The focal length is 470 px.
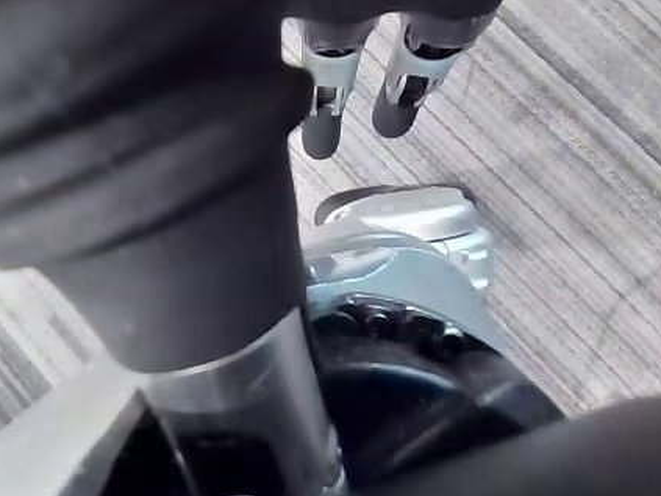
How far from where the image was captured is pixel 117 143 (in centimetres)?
5.0

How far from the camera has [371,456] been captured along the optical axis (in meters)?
0.10

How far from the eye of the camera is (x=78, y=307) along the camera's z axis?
0.06 metres

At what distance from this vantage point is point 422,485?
0.204ft

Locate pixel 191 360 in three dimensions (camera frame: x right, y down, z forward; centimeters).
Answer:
(-2.0, 1.6, 6.6)

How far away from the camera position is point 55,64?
0.04 m

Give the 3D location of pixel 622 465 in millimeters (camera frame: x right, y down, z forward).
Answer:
(29, 22, 52)

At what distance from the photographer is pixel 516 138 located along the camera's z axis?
0.55m

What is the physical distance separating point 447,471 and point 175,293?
42mm

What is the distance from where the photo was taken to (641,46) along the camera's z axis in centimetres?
53.0

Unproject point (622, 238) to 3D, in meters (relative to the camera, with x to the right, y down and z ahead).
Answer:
(0.298, -0.009, 0.546)

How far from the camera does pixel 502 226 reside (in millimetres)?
562

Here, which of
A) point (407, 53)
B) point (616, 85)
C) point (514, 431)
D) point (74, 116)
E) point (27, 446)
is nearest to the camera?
point (74, 116)

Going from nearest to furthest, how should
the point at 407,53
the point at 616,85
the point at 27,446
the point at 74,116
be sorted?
the point at 74,116 < the point at 27,446 < the point at 407,53 < the point at 616,85

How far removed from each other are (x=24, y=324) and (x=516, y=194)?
0.72m

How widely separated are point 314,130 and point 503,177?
15.63 inches

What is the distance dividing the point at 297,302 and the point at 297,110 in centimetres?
2.8

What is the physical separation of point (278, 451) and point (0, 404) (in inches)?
33.98

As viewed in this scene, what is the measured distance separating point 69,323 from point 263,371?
72.7 centimetres

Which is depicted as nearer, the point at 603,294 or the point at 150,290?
the point at 150,290

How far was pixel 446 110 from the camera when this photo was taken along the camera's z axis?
1.845 feet

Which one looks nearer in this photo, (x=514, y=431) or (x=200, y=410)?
(x=200, y=410)
